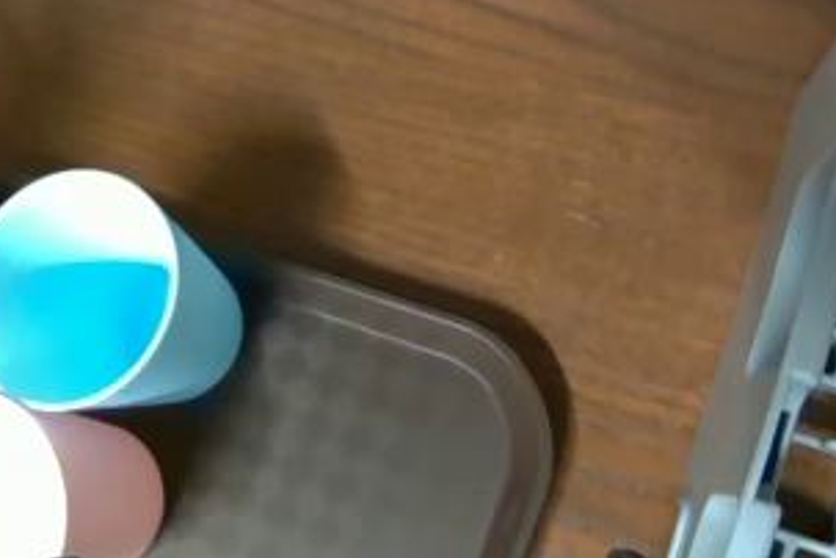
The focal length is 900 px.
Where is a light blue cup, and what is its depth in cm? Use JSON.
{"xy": [100, 305], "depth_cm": 33.5}
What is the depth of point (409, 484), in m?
0.323
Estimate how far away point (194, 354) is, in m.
0.302
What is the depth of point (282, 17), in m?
0.379
